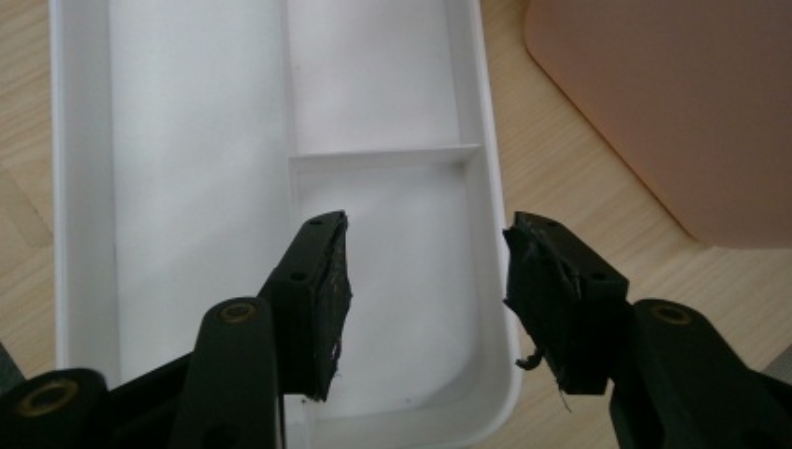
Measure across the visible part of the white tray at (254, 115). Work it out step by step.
Actual span ~ 15.8 cm
Edge pixels: (57, 227), (501, 218)
Span in the image = sqrt((501 - 57)**2 + (227 - 218)**2) = 444 px
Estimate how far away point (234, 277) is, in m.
0.168
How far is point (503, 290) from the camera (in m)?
0.159
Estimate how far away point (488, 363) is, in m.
0.171
